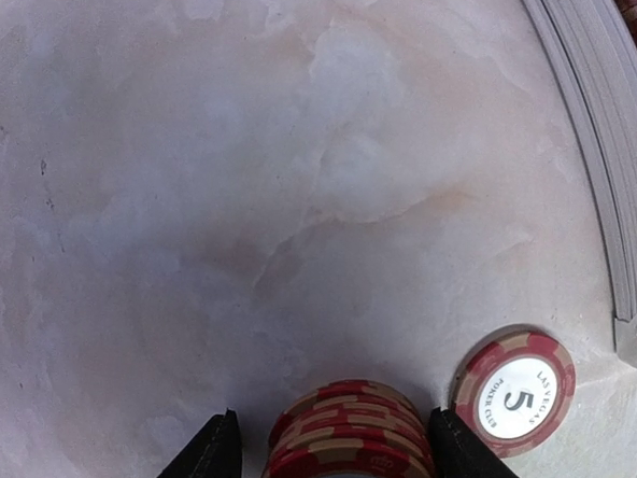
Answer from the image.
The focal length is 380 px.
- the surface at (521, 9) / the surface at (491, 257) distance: 78 mm.
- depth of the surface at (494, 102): 92 mm.
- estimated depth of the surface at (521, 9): 91 mm.
